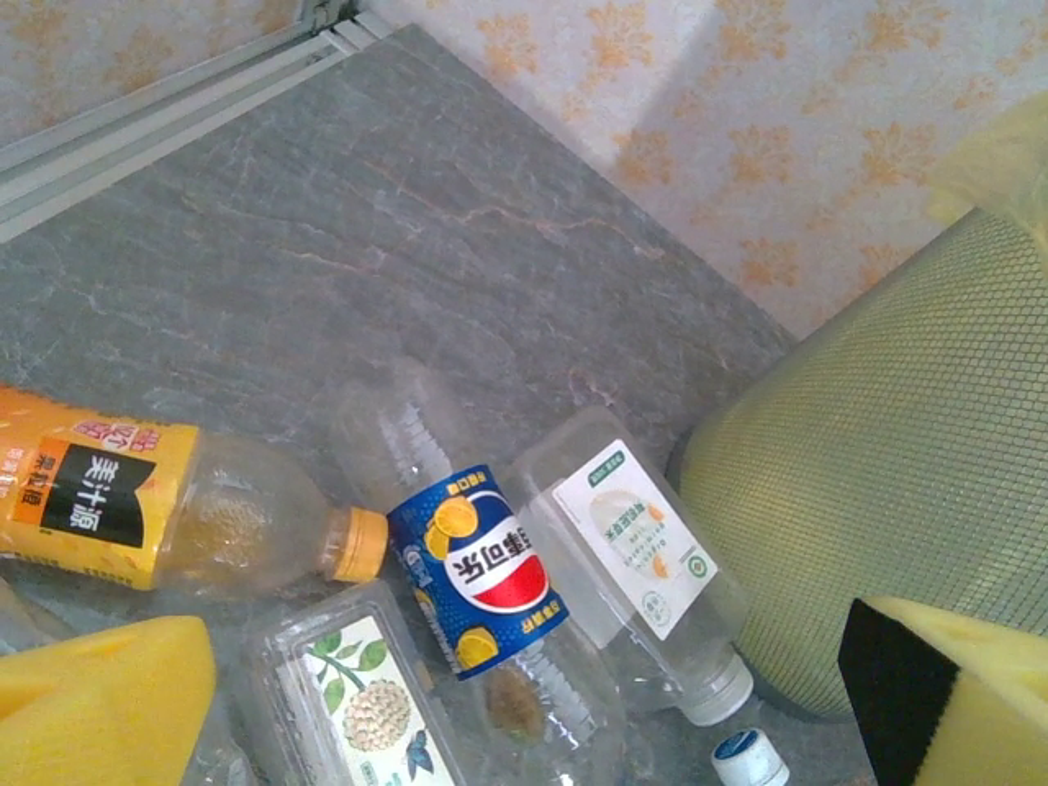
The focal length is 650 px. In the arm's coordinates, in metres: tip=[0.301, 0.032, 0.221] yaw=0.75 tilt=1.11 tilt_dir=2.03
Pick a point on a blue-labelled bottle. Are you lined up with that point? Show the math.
Blue-labelled bottle: at (483, 573)
Going straight down, the gripper lands at: (279, 734)
Offset right in the picture ≈ 0.068 m
Offset up in the picture ≈ 0.061 m
Picture right, in the arm's axes = (cos(yaw), sin(yaw)) = (cos(0.75), sin(0.75)) = (0.732, 0.682)
Picture up, in the arm's axes = (-sin(yaw), cos(yaw)) = (-0.682, 0.732)
Move = offset right × picture right + offset up × picture up = 0.068 × (0.732, 0.682) + 0.061 × (-0.682, 0.732) = (0.008, 0.091) m
New position = tip + move = (0.301, 0.032) + (0.008, 0.091) = (0.309, 0.123) m
Length of the move = √(0.008² + 0.091²) = 0.091 m
Lined up (within 0.02 m)? 0.091 ≥ 0.02, so no
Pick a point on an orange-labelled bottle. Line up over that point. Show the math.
Orange-labelled bottle: at (99, 500)
Going straight down, the gripper lands at: (279, 734)
Offset right in the picture ≈ -0.074 m
Offset up in the picture ≈ 0.064 m
Picture right, in the arm's axes = (cos(yaw), sin(yaw)) = (cos(0.75), sin(0.75)) = (0.732, 0.682)
Picture up, in the arm's axes = (-sin(yaw), cos(yaw)) = (-0.682, 0.732)
Move = offset right × picture right + offset up × picture up = -0.074 × (0.732, 0.682) + 0.064 × (-0.682, 0.732) = (-0.098, -0.004) m
New position = tip + move = (0.301, 0.032) + (-0.098, -0.004) = (0.203, 0.028) m
Length of the move = √((-0.098)² + (-0.004)²) = 0.098 m
Lined up to begin with (within 0.02 m)? 0.098 ≥ 0.02, so no
